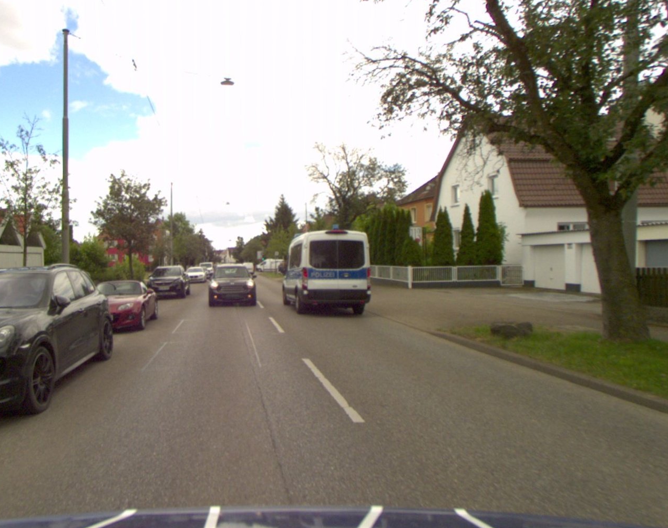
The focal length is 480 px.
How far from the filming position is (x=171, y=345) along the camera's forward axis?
9.39 metres

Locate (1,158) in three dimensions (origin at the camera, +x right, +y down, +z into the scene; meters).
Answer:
(-8.74, -2.81, 10.93)

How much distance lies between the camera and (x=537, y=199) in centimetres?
2859

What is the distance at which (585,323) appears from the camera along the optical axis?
13.2m

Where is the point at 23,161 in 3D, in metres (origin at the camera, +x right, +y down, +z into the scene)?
(-8.33, -2.80, 11.31)

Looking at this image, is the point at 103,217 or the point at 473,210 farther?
the point at 473,210

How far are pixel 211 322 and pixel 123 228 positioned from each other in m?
12.8

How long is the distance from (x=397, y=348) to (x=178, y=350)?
4296 millimetres

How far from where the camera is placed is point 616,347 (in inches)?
340

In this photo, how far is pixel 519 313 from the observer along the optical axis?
1517 cm

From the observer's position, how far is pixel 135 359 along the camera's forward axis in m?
8.03

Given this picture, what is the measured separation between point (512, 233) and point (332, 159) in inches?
422

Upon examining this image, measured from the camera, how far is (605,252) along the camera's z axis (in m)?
8.69

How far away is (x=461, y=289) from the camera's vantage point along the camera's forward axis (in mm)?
25540

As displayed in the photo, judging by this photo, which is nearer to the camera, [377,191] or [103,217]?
[103,217]

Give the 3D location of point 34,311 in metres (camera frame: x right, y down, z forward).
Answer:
(-3.77, 0.60, 5.31)

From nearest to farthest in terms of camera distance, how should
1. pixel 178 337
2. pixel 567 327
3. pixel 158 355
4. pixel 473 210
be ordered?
pixel 158 355 → pixel 178 337 → pixel 567 327 → pixel 473 210

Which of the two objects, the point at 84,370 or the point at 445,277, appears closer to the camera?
the point at 84,370

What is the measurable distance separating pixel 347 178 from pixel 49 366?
890 inches

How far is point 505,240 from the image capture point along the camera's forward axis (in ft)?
91.3

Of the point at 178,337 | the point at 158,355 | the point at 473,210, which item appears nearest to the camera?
the point at 158,355

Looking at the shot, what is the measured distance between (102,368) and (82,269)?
99.1 ft

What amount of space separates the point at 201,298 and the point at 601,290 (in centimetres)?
1717
